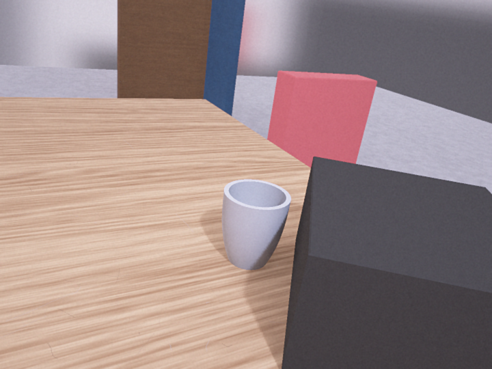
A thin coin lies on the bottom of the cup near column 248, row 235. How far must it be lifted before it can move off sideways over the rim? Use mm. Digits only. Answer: 50
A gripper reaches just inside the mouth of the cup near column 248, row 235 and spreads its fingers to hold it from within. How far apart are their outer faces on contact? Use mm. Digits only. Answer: 39
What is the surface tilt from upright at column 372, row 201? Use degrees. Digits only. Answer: 90
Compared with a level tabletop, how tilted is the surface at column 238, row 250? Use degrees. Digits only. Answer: 77
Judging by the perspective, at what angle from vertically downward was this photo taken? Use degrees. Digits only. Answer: 66
